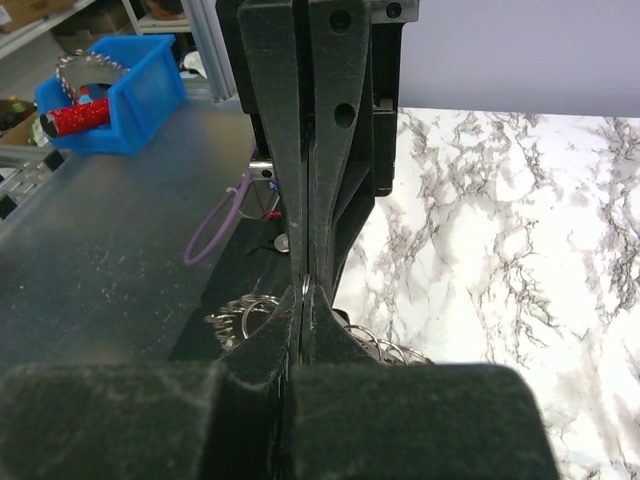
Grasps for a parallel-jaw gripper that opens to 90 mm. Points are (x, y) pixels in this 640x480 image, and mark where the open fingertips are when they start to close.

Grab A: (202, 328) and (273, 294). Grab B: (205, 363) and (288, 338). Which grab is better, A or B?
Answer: A

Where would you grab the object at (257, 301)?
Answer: [[231, 296], [251, 330]]

